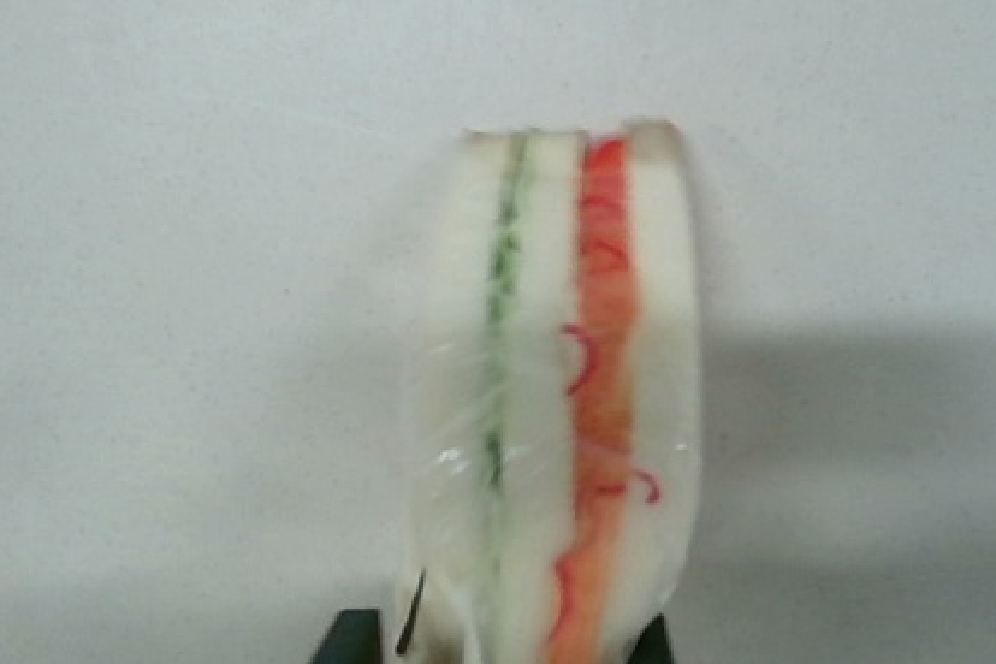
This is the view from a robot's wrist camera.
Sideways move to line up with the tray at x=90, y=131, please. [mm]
The arm's lateral step to align the jaws with the tray at x=90, y=131 is 96 millimetres left.
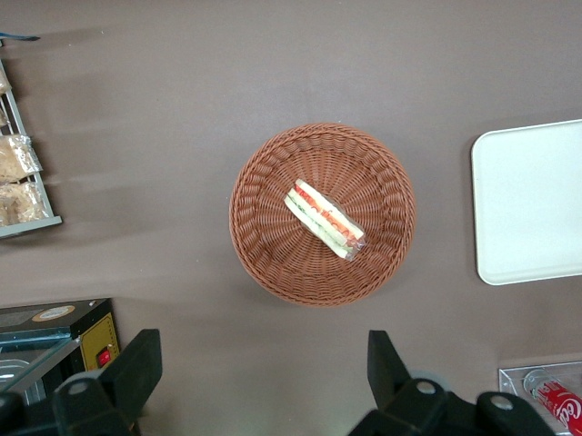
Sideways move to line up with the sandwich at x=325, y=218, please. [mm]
The arm's lateral step to align the jaws with the sandwich at x=325, y=218 is 60 millimetres right.
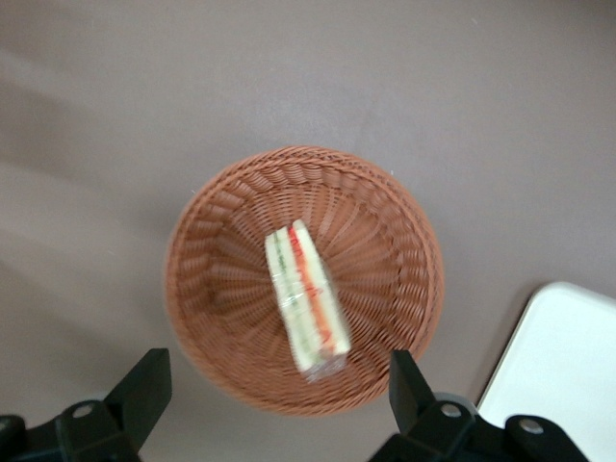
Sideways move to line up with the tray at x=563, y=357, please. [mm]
The arm's lateral step to align the jaws with the tray at x=563, y=357 is 324 millimetres right.
